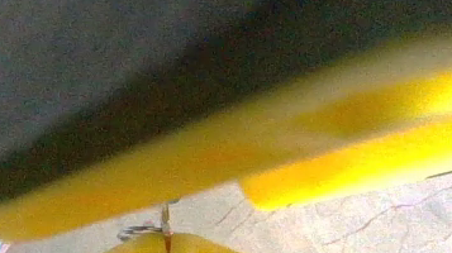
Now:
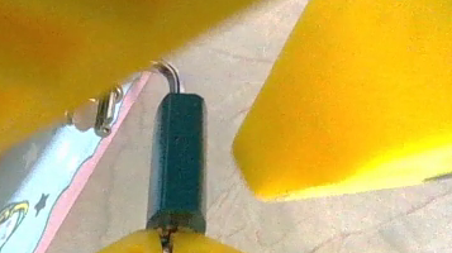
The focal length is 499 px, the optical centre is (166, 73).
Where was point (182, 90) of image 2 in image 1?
hidden
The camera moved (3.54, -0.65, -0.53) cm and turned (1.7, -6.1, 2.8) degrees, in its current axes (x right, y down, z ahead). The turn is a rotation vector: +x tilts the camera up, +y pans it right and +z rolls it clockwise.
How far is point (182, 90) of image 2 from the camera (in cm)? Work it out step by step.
Match in image 1: hidden, so can't triangulate
Estimated depth ≈ 17.8 cm
